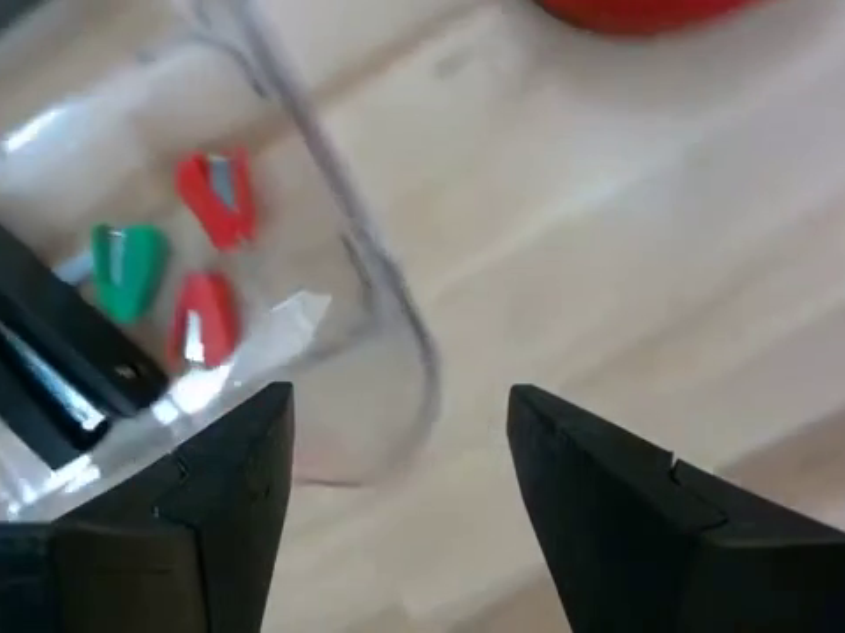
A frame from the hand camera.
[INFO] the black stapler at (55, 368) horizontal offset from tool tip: left by 5.1 in
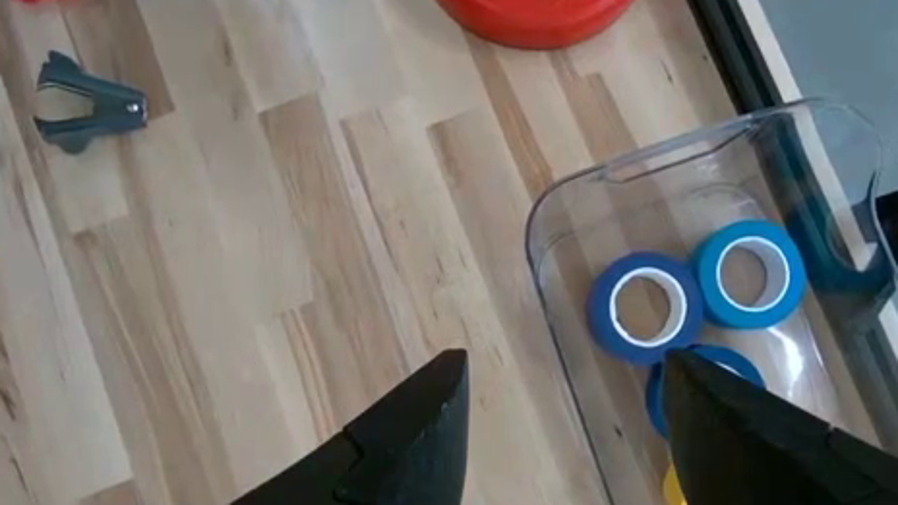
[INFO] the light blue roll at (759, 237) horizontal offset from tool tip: right by 5.0 in
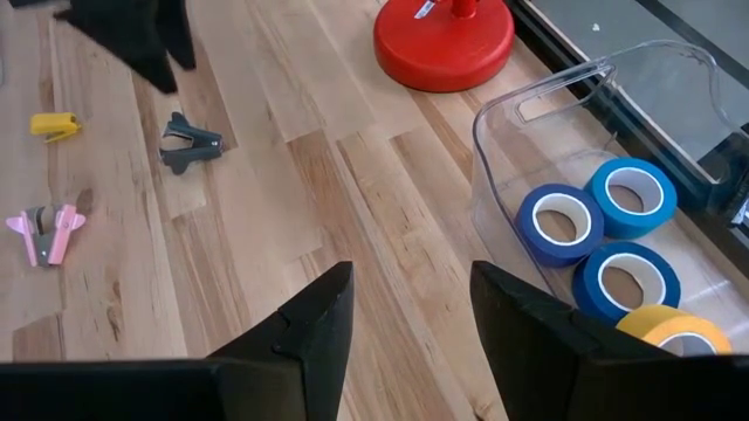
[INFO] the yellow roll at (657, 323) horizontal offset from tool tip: right by 6.0 in
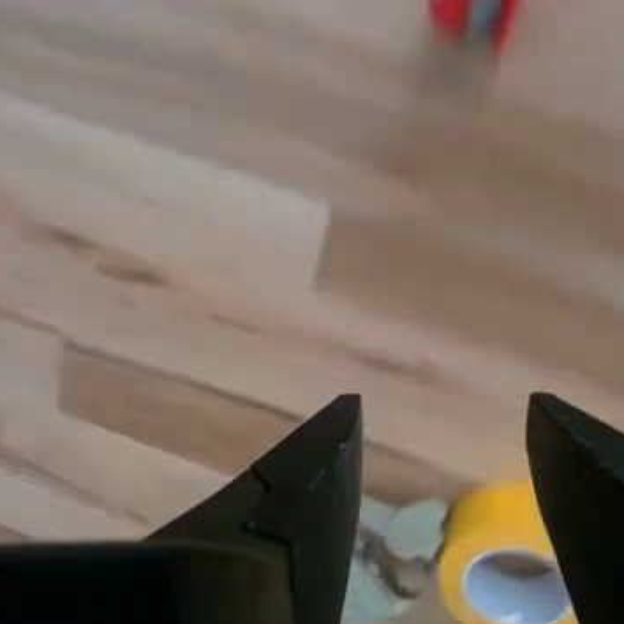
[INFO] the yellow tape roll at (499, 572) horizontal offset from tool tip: right by 1.3 in
